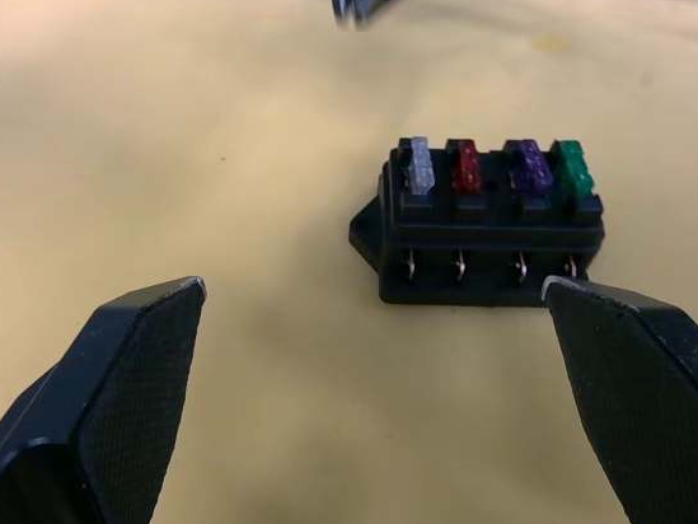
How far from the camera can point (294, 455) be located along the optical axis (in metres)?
0.109

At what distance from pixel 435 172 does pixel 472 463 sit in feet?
0.264

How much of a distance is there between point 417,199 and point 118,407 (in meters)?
0.096

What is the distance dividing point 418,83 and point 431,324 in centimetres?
11.8

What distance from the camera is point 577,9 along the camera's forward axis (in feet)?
0.855

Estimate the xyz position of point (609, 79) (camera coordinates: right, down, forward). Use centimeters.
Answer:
(11.6, -8.1, 22.3)

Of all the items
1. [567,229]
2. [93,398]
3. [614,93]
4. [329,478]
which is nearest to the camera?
[93,398]

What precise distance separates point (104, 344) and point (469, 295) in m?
0.107

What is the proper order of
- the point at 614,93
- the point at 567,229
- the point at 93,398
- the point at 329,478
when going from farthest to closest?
the point at 614,93, the point at 567,229, the point at 329,478, the point at 93,398

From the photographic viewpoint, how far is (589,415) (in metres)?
0.088

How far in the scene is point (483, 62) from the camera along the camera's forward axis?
227 mm

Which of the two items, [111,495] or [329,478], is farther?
[329,478]

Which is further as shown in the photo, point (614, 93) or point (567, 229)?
point (614, 93)

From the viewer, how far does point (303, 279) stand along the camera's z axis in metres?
0.153

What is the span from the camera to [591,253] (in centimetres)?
14.1

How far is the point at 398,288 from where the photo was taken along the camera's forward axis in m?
0.145

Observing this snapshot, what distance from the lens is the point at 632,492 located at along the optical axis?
7.5 cm

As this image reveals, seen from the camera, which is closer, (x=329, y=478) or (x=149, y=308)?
(x=149, y=308)

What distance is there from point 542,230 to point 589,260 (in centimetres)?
1.9

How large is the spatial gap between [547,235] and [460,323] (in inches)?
1.36

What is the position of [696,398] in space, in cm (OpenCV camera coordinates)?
(4.3, 1.7, 6.3)

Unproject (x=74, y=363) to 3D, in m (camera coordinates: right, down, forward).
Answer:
(-0.035, 0.013, 0.062)

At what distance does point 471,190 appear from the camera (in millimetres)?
140
